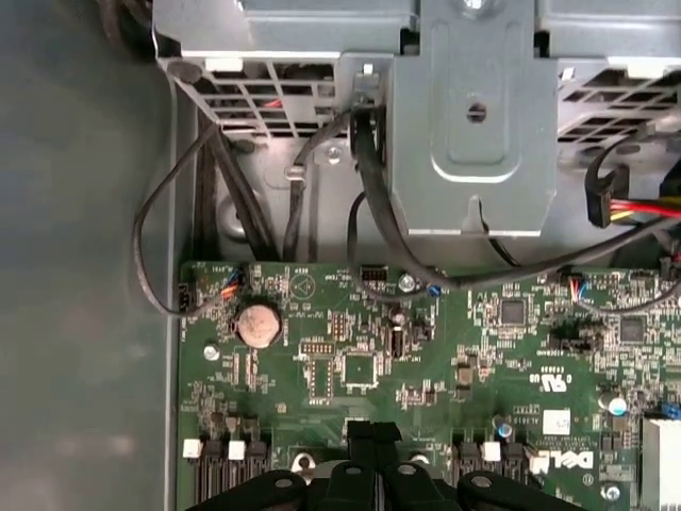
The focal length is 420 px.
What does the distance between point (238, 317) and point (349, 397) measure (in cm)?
6.6

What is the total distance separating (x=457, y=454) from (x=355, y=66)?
0.176 meters

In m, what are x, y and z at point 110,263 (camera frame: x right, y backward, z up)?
(-0.082, -0.150, -0.001)

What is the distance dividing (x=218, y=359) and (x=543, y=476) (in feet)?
0.545

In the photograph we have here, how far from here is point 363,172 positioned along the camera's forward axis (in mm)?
133

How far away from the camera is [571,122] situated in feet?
0.590

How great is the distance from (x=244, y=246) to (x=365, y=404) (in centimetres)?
10.1

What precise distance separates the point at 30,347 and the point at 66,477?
0.046 metres

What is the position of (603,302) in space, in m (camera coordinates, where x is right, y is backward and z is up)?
(0.128, -0.203, -0.020)

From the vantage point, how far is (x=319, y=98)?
161mm

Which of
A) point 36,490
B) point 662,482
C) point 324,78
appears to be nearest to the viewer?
point 36,490

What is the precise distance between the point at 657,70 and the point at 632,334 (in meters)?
0.128

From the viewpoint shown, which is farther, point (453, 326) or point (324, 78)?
point (453, 326)

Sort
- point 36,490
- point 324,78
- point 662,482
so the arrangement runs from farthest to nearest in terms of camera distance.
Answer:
point 662,482 → point 324,78 → point 36,490

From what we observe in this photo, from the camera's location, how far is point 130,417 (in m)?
0.166

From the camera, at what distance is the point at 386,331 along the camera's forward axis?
20.4 cm

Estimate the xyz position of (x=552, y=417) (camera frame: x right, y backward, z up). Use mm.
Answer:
(103, -203, -76)

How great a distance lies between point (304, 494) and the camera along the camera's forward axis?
0.315ft

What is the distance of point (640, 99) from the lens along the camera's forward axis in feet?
0.505

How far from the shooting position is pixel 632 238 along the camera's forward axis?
0.602 feet

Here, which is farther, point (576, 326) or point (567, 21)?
point (576, 326)

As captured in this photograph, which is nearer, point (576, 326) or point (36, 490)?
point (36, 490)

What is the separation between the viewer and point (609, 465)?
0.663ft
